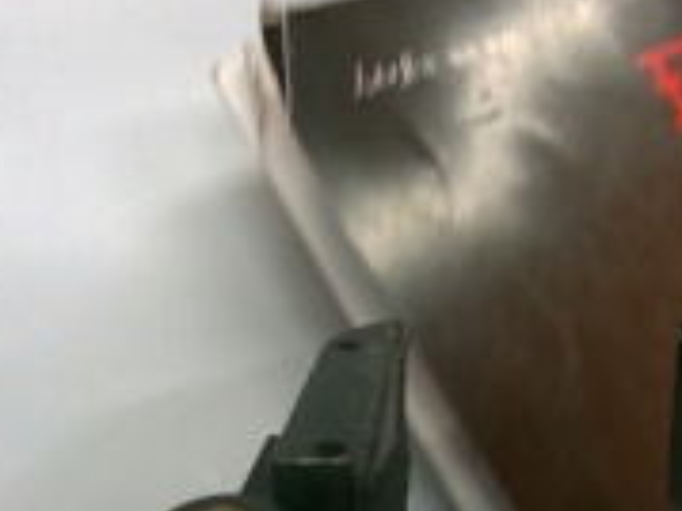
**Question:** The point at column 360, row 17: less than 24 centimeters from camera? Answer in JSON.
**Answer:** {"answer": true}

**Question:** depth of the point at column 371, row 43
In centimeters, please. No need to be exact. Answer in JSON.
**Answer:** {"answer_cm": 13}

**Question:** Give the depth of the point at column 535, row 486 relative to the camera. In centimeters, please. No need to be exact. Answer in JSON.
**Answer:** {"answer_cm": 11}

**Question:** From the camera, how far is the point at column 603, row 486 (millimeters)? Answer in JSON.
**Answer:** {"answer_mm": 108}

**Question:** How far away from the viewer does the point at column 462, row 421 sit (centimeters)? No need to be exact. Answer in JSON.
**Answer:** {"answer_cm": 11}

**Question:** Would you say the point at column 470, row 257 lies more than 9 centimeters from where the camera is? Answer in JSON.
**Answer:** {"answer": true}

